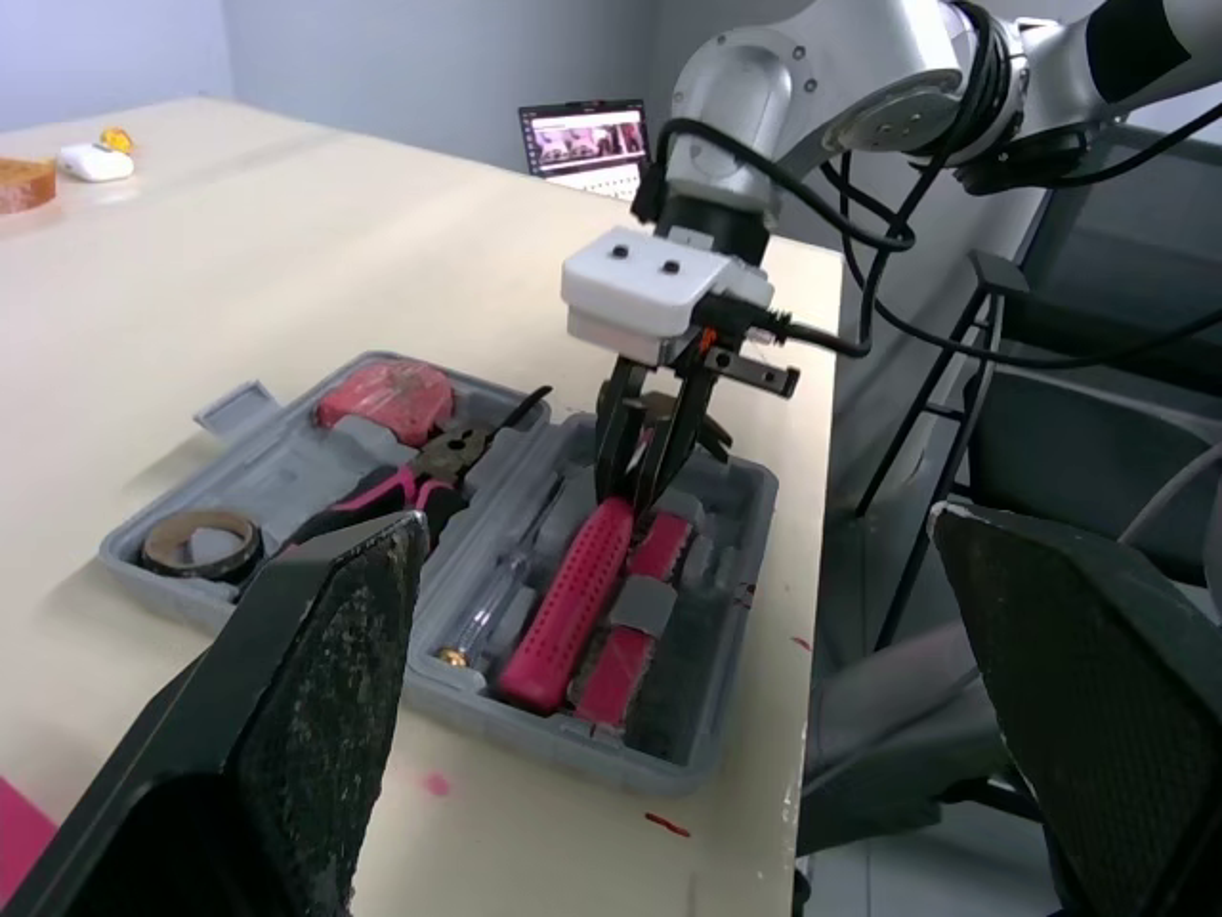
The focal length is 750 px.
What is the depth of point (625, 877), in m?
0.229
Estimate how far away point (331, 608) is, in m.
0.070
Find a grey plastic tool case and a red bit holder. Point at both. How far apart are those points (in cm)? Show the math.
Grey plastic tool case: pixel (281, 469), depth ≈ 33.9 cm
Red bit holder: pixel (537, 677), depth ≈ 25.9 cm
Difference across the image ≈ 14.5 cm
Depth difference = 33.9 - 25.9 = 8.0 cm
Straight-line distance = sqrt(difference across the image^2 + depth difference^2) = sqrt(14.5^2 + 8.0^2) = 16.6 cm
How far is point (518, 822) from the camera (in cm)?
23.6
